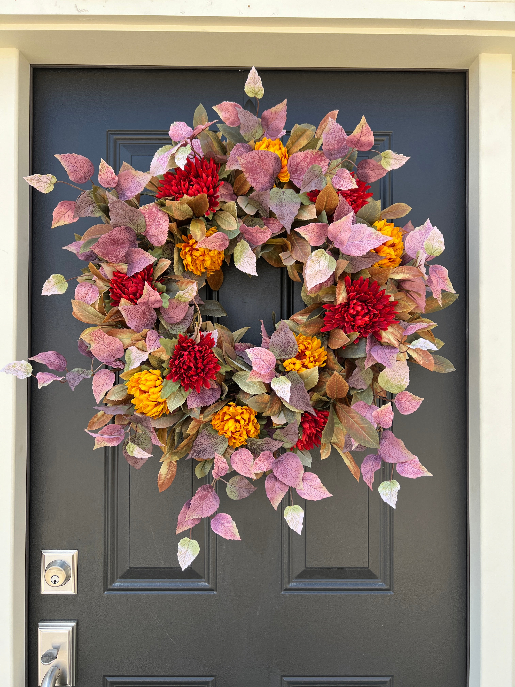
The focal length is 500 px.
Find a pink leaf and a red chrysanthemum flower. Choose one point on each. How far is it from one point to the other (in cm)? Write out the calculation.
Pink leaf: at (155, 224), depth ≈ 85.9 cm
Red chrysanthemum flower: at (360, 309), depth ≈ 83.1 cm
Offset across the image ≈ 37.9 cm
Depth offset = 85.9 − 83.1 = 2.8 cm
Total distance = √(offset across the image² + depth offset²) = √(37.9² + 2.8²) = 38.0 cm
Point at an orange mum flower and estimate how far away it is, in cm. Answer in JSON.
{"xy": [236, 424], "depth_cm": 86.1}
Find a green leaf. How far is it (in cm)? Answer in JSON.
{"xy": [357, 426], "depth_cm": 85.4}
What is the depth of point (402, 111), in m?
1.044
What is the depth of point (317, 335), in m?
0.913
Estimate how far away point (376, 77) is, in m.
1.038
